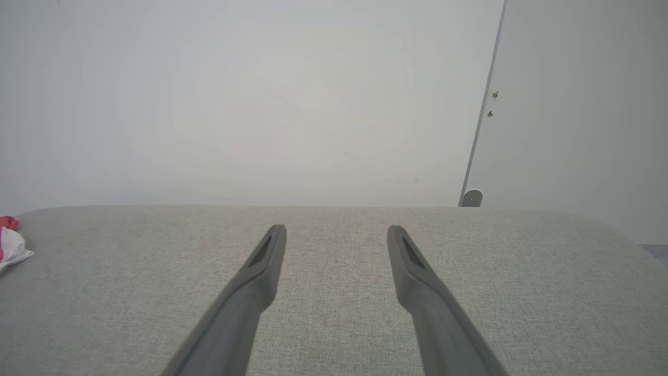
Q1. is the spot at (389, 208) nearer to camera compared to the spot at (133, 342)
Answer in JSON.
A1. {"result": false}

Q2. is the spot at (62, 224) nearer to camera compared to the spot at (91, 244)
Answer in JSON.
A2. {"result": false}

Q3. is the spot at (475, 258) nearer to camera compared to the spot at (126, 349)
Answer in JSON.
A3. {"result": false}

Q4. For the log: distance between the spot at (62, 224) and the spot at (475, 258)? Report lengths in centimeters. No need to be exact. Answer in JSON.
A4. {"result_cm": 67}

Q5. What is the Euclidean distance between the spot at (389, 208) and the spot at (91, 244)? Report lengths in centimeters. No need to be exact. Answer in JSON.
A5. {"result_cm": 45}

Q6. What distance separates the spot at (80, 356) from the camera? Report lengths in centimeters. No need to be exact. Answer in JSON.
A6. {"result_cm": 21}

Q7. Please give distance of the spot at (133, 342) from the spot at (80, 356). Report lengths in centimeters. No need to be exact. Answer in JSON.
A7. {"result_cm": 5}

